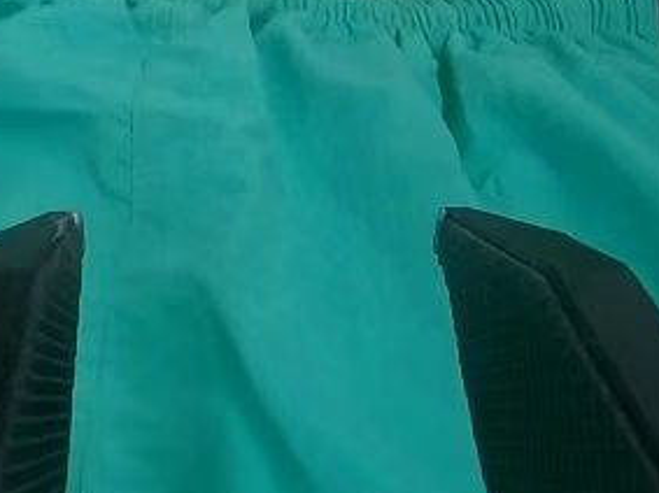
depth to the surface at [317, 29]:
24.4 centimeters.
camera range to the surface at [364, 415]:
17.2 centimeters.
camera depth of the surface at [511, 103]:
23.4 centimeters.
